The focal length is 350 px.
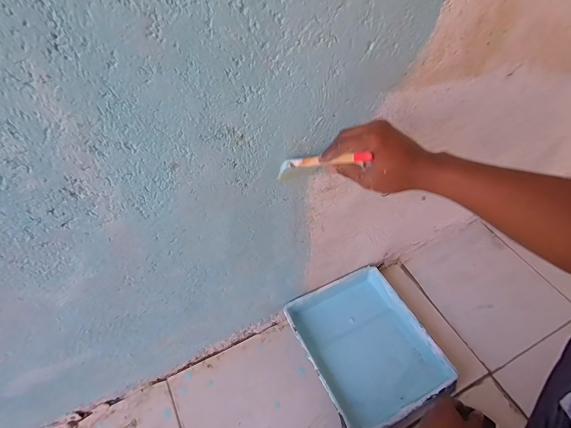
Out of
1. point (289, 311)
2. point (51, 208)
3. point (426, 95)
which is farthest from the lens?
point (289, 311)

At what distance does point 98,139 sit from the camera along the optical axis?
0.406 meters

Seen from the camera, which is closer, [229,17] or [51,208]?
[229,17]

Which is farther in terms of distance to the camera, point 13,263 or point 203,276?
point 203,276

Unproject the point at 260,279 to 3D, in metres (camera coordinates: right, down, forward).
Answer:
(-0.056, 0.145, 0.779)

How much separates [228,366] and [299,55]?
0.741 m

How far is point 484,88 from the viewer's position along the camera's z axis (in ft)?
2.231

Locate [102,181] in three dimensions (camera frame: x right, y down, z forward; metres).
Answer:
(-0.226, -0.040, 0.443)

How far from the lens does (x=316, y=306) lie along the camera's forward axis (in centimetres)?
97.0

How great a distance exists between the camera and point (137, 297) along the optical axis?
0.626m

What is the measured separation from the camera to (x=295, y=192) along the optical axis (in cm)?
63.2

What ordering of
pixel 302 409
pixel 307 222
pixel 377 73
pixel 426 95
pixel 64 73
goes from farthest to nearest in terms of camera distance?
pixel 302 409, pixel 307 222, pixel 426 95, pixel 377 73, pixel 64 73

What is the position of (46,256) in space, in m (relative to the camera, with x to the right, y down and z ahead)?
(-0.320, 0.058, 0.479)

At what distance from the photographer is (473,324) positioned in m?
0.944

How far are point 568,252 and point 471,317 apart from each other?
2.194ft

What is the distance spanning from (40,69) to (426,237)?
1012mm

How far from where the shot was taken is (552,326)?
2.925 feet

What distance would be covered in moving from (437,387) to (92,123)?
818 millimetres

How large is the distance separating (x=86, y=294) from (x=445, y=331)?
0.856m

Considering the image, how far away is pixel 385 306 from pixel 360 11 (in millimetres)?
727

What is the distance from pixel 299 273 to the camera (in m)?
0.853

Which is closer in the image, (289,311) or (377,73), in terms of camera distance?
(377,73)

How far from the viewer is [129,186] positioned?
46.6 centimetres
